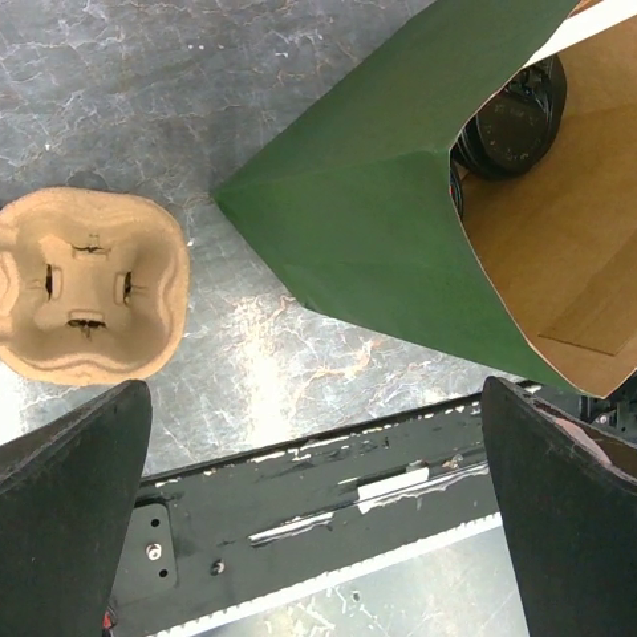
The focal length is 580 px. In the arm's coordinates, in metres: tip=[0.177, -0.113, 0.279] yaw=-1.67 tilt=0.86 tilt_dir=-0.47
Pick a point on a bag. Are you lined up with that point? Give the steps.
Bag: at (532, 291)
Going straight down, the gripper lands at: (182, 321)
Gap right in the picture ≈ 0.149 m
Gap up in the picture ≈ 0.019 m
Picture right, in the arm's axes = (cos(yaw), sin(yaw)) = (cos(-1.67), sin(-1.67)) = (-0.099, -0.995)
Picture up, in the arm's axes = (-sin(yaw), cos(yaw)) = (0.995, -0.099)
Move = gap right × picture right + gap up × picture up = 0.149 × (-0.099, -0.995) + 0.019 × (0.995, -0.099) = (0.004, -0.150) m
Target = tip + move = (0.177, -0.113) + (0.004, -0.150) = (0.181, -0.263) m
Length of the move = √(0.004² + (-0.150)²) = 0.150 m
Lined up (within 0.02 m)? 0.150 ≥ 0.02, so no
